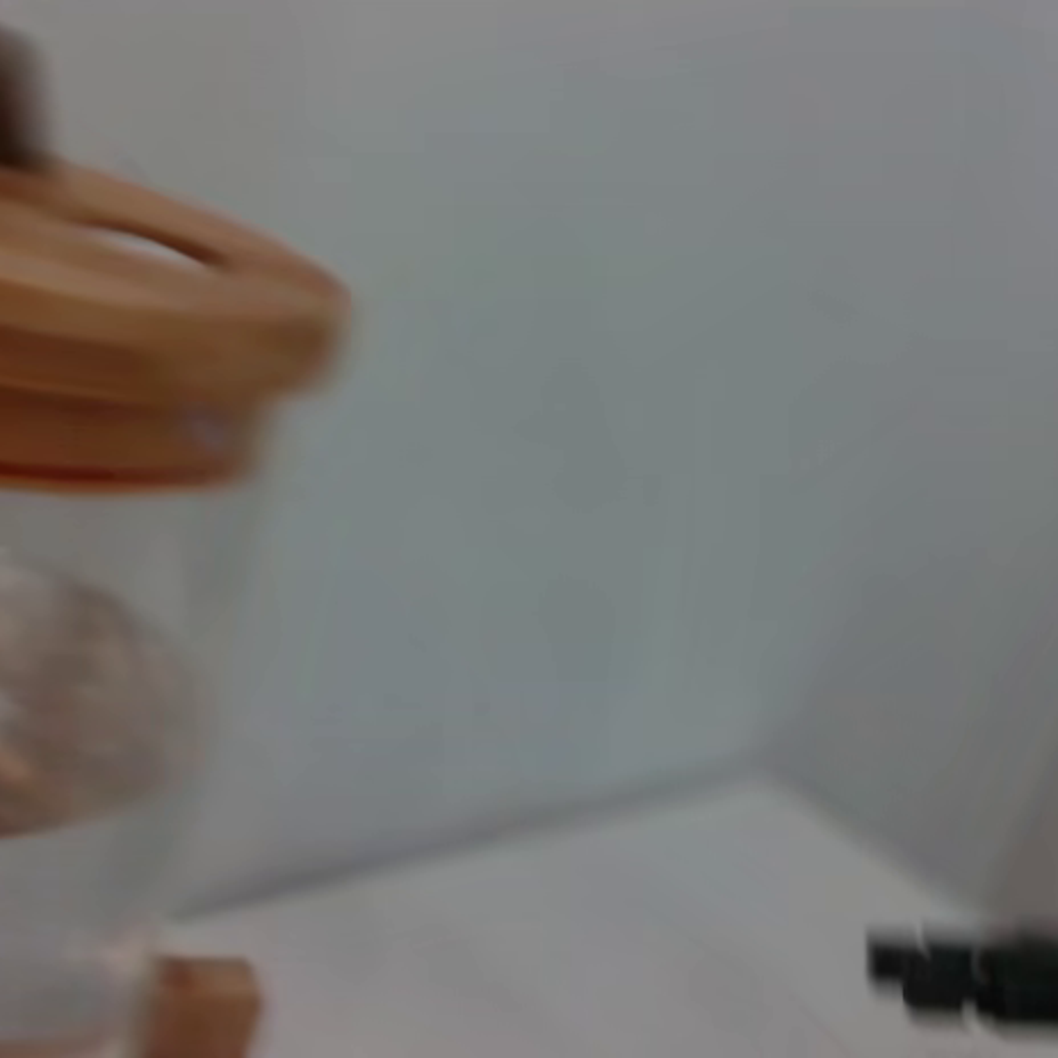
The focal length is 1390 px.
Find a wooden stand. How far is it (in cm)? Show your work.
Location: (206, 999)
Edge pixels: (153, 1007), (261, 1007)
Span in pixels = 261 - 153 = 108 px
True span ≈ 2.7 cm
Distance = focal length · true span / span in pixels = 1390 · 2.7 / 108 = 34.8 cm
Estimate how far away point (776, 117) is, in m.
0.64
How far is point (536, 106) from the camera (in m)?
0.55
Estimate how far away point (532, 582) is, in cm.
66.8
